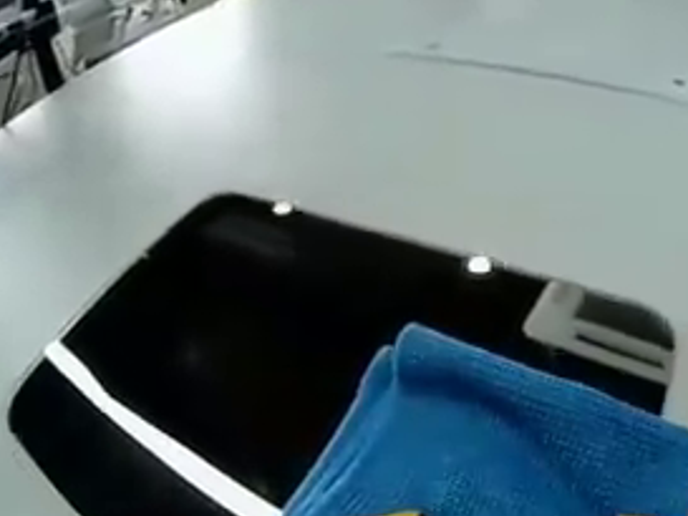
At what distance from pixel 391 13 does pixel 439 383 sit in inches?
19.19

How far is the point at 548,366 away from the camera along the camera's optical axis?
0.505 ft

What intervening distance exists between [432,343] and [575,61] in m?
0.315

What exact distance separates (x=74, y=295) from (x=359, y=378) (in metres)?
0.167

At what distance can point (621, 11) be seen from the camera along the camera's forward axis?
463 millimetres

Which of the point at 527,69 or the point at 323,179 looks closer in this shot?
the point at 323,179

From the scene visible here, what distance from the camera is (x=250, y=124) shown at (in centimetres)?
35.1

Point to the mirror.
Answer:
(263, 348)

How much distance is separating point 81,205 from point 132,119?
129 millimetres

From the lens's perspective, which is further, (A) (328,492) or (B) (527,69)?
(B) (527,69)

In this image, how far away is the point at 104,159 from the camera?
1.214 feet

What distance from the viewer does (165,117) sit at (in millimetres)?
405

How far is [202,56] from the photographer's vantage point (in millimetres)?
527

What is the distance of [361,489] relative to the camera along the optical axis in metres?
0.121

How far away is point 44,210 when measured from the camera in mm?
335

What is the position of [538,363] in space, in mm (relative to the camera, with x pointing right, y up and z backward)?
(60, -33, -155)

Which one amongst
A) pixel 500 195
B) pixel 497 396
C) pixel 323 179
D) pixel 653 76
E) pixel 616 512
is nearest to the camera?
pixel 616 512

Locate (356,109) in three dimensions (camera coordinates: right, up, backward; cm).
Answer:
(0.5, 9.6, -33.8)
